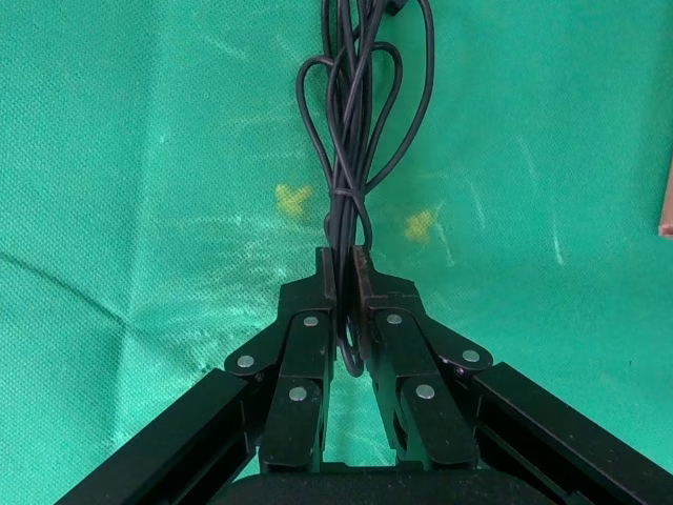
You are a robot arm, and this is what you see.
Prompt: Who's closer to the camera, the spot at pixel x=155, y=144 or the spot at pixel x=155, y=470?
Response: Closer: the spot at pixel x=155, y=470

Prompt: Tell me the distance from the viewpoint to the spot at pixel x=109, y=106.
Response: Around 15.7 centimeters.

Prompt: From the camera, how far is the spot at pixel x=251, y=222?
Response: Roughly 17.5 centimeters from the viewpoint.

Prompt: is the spot at pixel x=89, y=352 further away than 10 centimeters from cam
Yes or no?
Response: yes

Prompt: How far is it from the spot at pixel x=423, y=348 over to the spot at pixel x=251, y=222?
Response: Close to 9.4 centimeters.

